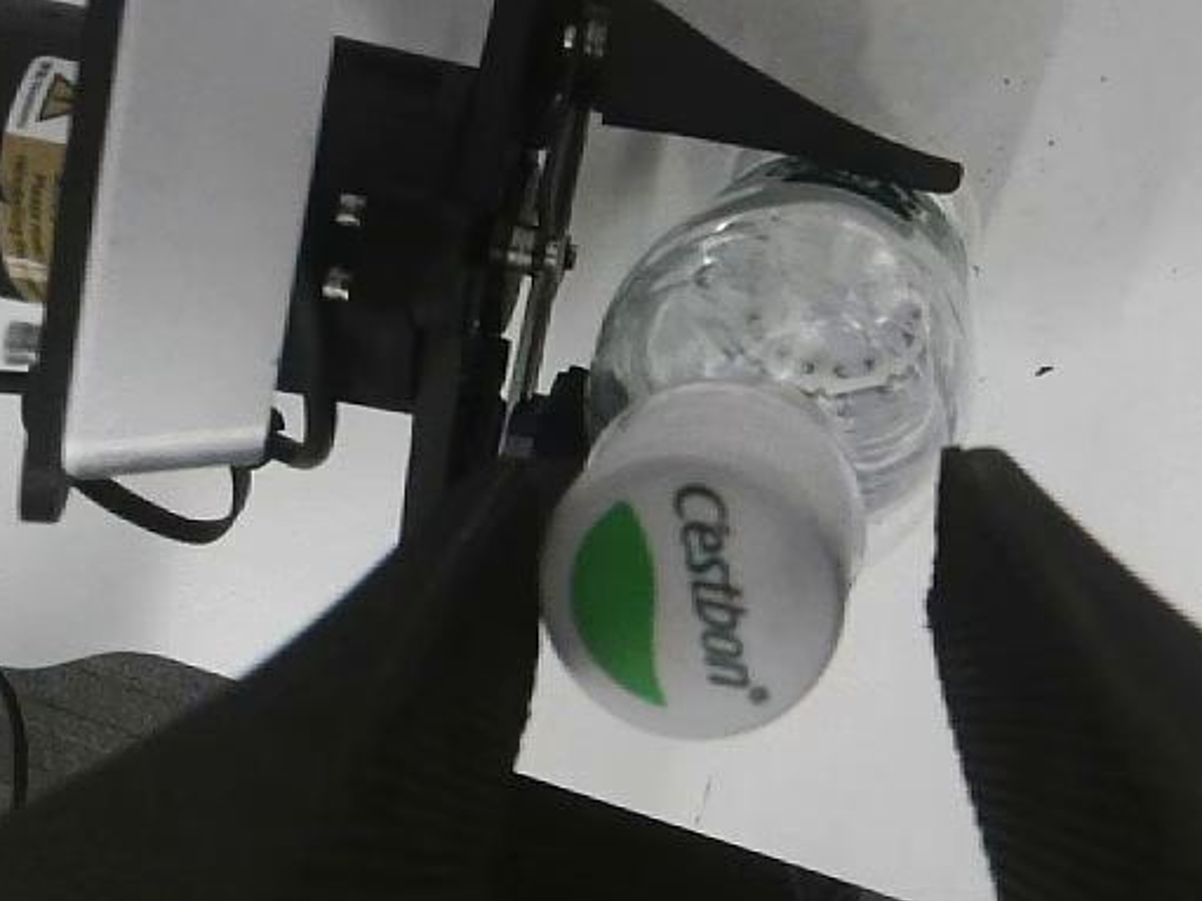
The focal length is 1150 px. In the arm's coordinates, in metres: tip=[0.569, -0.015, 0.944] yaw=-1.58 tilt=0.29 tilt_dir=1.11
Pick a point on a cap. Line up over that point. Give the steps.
Cap: pixel (692, 586)
Where the gripper would land: (738, 537)
Error right in the picture ≈ 0.000 m
Error up in the picture ≈ 0.004 m
Picture right, in the arm's axes = (cos(yaw), sin(yaw)) = (cos(-1.58), sin(-1.58)) = (-0.009, -1.000)
Picture up, in the arm's axes = (-sin(yaw), cos(yaw)) = (1.000, -0.009)
Move = error right × picture right + error up × picture up = 0.000 × (-0.009, -1.000) + 0.004 × (1.000, -0.009) = (0.004, 0.000) m
Goal = tip + move = (0.569, -0.015) + (0.004, 0.000) = (0.573, -0.015) m
Distance to move = √(0.004² + 0.000²) = 0.004 m
Lined up before the move (within 0.02 m)? 0.004 < 0.02, so yes
